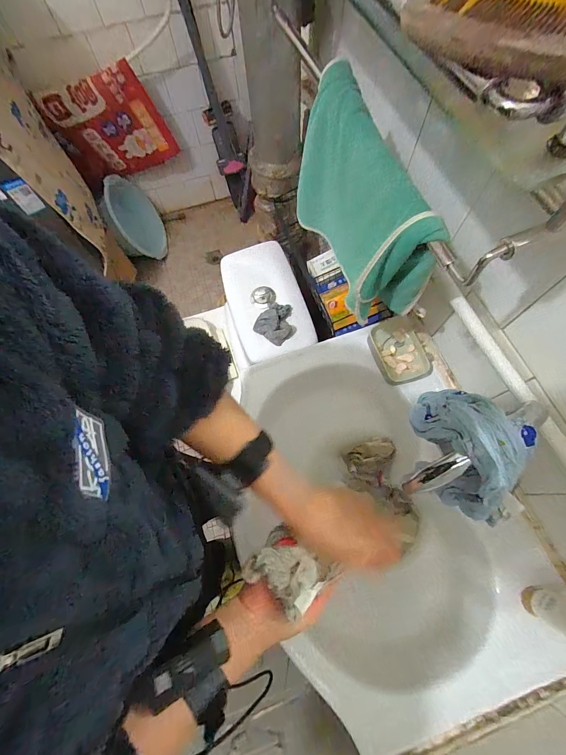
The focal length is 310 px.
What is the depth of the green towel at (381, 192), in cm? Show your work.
Edge pixels: (337, 59), (362, 323)
True size: about 37.2 cm
Apparent size = sqrt((362 - 337)^2 + (323 - 59)^2) = 265 px
Distance = focal length * true size / apparent size = 310 * 37.2 / 265 = 43.5 cm
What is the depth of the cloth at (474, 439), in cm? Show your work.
Edge pixels: (409, 413), (525, 468)
True size: about 13.3 cm
Apparent size = sqrt((525 - 409)^2 + (468 - 413)^2) = 128 px
Distance = focal length * true size / apparent size = 310 * 13.3 / 128 = 32.2 cm
